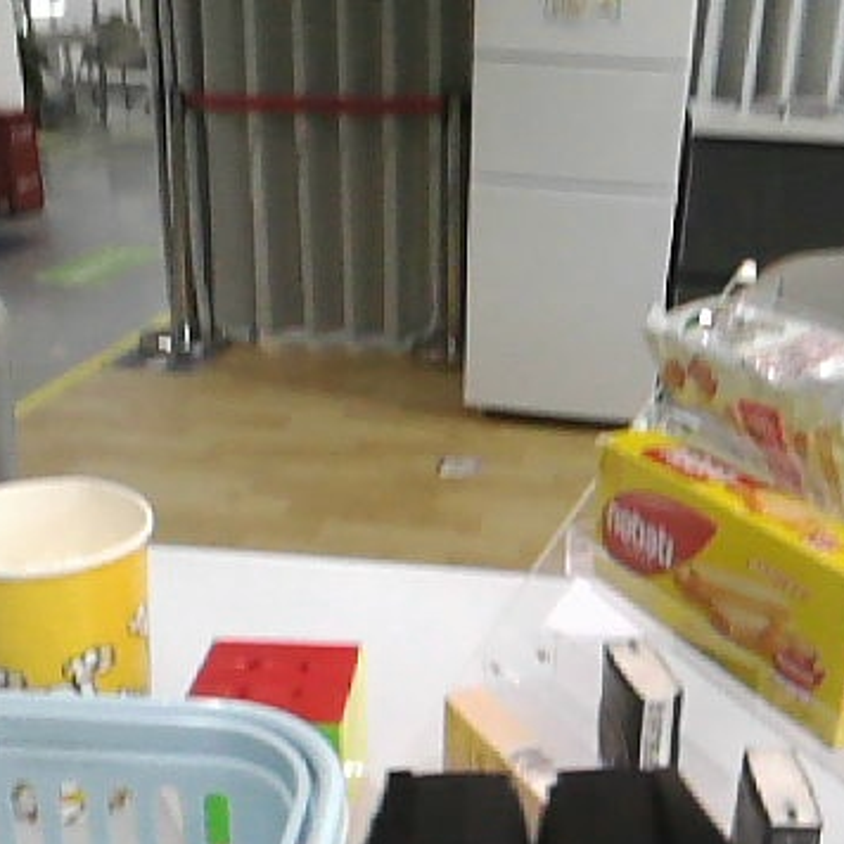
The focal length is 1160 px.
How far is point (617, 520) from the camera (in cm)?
62.9
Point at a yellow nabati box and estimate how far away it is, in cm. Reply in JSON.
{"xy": [795, 598], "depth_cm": 51.9}
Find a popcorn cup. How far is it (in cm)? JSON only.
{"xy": [10, 615], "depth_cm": 59.6}
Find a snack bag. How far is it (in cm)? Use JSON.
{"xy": [795, 401], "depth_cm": 53.2}
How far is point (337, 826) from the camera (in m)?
0.409
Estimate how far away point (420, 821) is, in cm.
10.3
